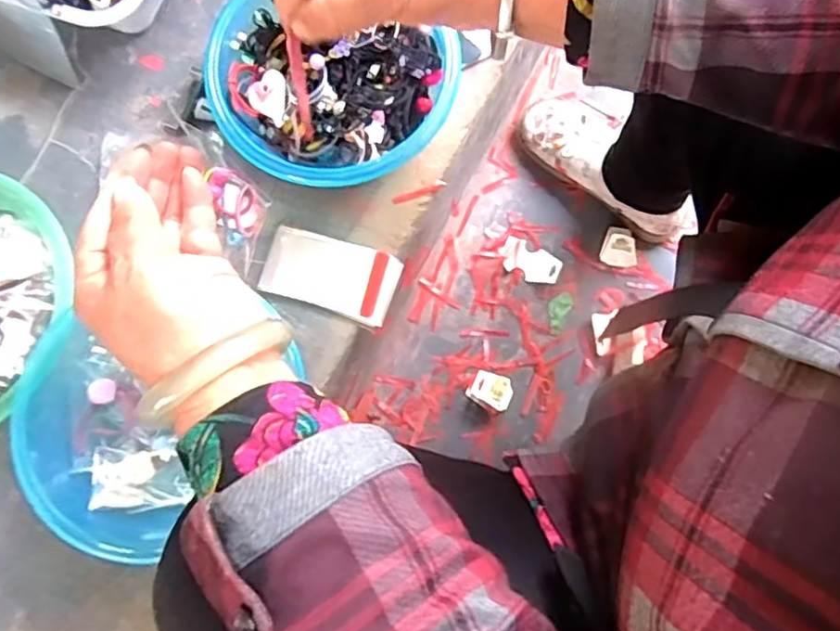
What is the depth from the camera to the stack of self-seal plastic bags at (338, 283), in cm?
60.6
